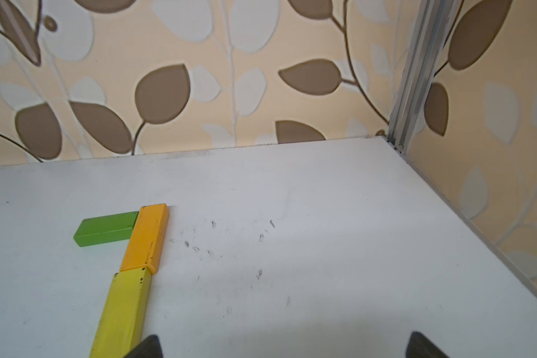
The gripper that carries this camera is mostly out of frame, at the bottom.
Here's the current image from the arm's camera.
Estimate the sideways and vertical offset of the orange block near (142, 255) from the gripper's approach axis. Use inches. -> 5.3 in to the left, 2.2 in down
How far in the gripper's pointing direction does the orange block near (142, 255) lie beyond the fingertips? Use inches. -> Approximately 5.3 in
